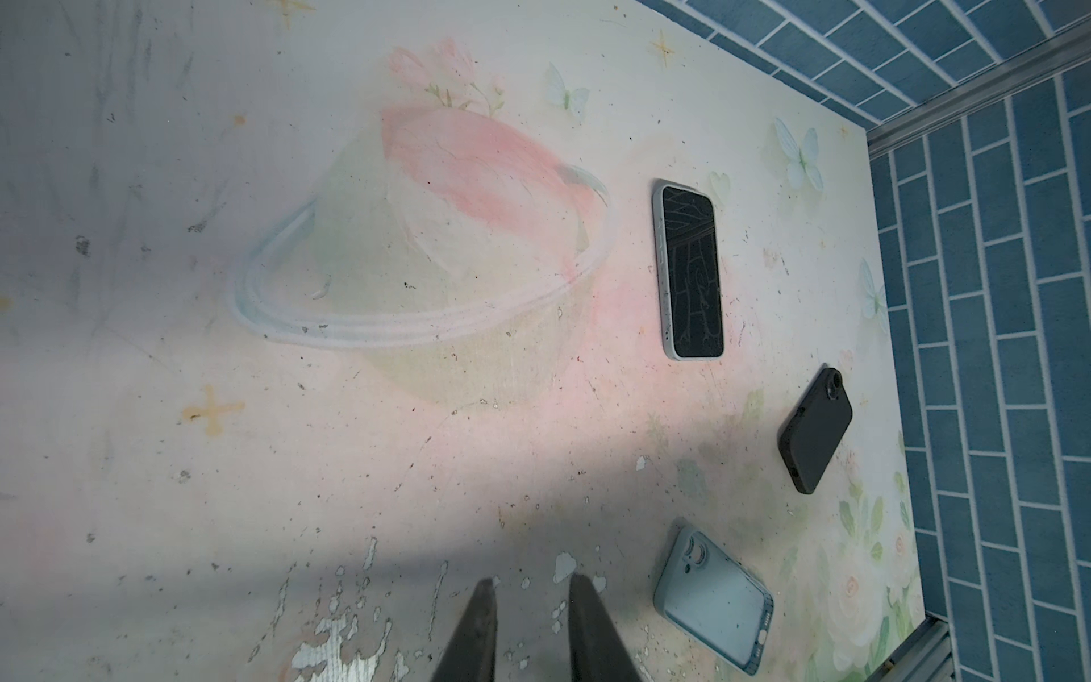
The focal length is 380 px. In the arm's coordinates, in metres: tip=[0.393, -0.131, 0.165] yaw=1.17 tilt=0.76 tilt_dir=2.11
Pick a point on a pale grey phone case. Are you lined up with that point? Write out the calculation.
Pale grey phone case: pixel (713, 600)
Going straight down, the gripper lands at: (398, 495)
Gap right in the image: about 0.282 m
Gap up in the image: about -0.111 m
Image right, in the arm's axes = (cos(yaw), sin(yaw)) = (cos(1.17), sin(1.17)) = (0.390, 0.921)
Image up, in the arm's axes = (-sin(yaw), cos(yaw)) = (-0.921, 0.390)
Move = gap right * image right + gap up * image up = 0.282 * (0.390, 0.921) + (-0.111) * (-0.921, 0.390) = (0.212, 0.216) m
Goal = tip + move = (0.393, -0.131) + (0.212, 0.216) = (0.605, 0.085) m
Length of the move = sqrt(0.212^2 + 0.216^2) = 0.303 m
Lined up (within 0.02 m)? 0.303 >= 0.02, so no
